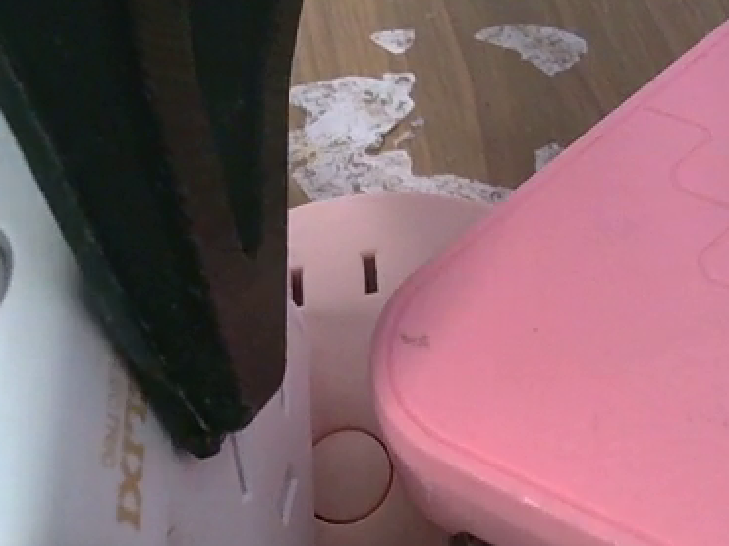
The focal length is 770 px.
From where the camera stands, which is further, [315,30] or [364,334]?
[315,30]

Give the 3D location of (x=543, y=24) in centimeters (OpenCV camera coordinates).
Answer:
(4.3, -5.9, 18.7)

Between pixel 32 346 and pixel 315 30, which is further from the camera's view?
pixel 315 30

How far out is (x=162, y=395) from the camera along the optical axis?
0.066 metres

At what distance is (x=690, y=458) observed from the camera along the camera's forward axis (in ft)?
0.238

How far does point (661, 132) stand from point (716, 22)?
92mm

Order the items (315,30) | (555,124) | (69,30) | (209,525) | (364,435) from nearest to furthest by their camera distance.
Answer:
(69,30), (209,525), (364,435), (555,124), (315,30)

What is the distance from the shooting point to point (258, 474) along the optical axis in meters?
0.086

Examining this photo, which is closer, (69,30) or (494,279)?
(69,30)

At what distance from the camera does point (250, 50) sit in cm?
7.4

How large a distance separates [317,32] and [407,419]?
15.0cm

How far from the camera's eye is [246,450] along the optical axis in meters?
0.083

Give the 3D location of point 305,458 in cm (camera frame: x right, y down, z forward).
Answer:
(-0.8, 2.5, 10.1)

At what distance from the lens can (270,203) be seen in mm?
74

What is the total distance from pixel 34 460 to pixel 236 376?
0.018 metres

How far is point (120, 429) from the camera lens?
61mm

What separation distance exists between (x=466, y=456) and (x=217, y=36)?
0.046 meters

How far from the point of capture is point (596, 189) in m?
0.095

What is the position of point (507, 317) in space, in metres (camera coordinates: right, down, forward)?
(0.016, 0.005, 0.084)

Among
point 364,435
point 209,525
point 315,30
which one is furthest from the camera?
point 315,30

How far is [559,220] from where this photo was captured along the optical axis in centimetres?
9.2

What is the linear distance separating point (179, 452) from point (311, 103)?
136mm

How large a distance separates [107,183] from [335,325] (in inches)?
2.50
